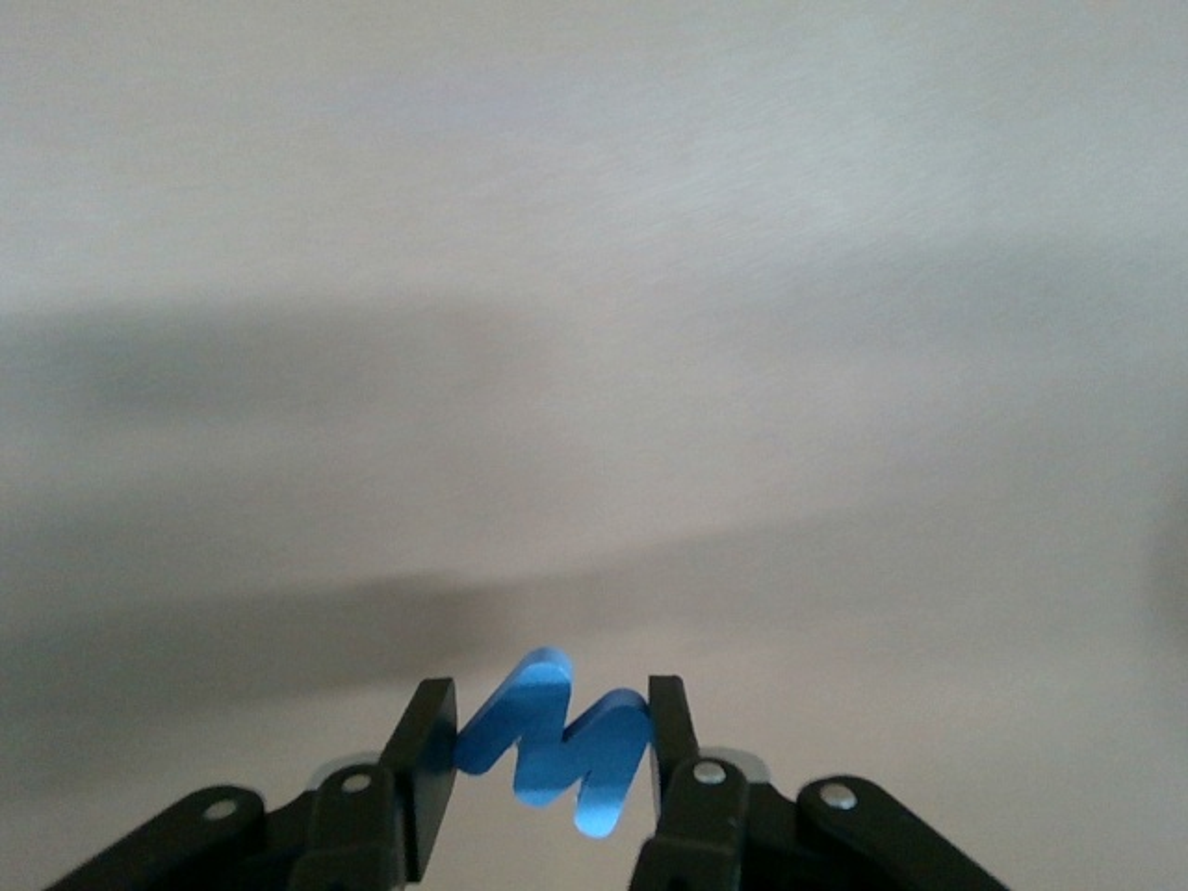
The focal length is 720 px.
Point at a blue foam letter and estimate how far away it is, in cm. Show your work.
Location: (600, 747)
Opposite edges: (488, 699), (633, 773)
Size in pixels = sqrt((633 - 488)^2 + (773 - 699)^2) = 163 px
Real size: about 3.5 cm
Distance = focal length * real size / size in pixels = 720 * 3.5 / 163 = 15.5 cm
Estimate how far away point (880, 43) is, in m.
0.21
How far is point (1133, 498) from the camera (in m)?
0.26
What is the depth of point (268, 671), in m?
0.22
